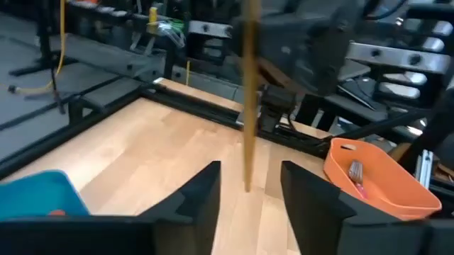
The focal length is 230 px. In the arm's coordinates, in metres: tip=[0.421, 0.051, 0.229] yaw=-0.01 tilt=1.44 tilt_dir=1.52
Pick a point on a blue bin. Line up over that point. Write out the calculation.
Blue bin: pixel (41, 193)
Where the gripper would land: below the picture
Offset right in the picture ≈ -0.204 m
Offset up in the picture ≈ 0.128 m
Picture right, in the arm's axes = (cos(yaw), sin(yaw)) = (cos(-0.01), sin(-0.01)) = (1.000, -0.010)
Picture up, in the arm's axes = (-sin(yaw), cos(yaw)) = (0.010, 1.000)
Move = offset right × picture right + offset up × picture up = -0.204 × (1.000, -0.010) + 0.128 × (0.010, 1.000) = (-0.203, 0.130) m
Goal = tip + move = (0.421, 0.051) + (-0.203, 0.130) = (0.218, 0.181) m
Length of the move = √((-0.203)² + 0.130²) = 0.241 m
Already lined up (within 0.02 m)? 0.241 ≥ 0.02, so no
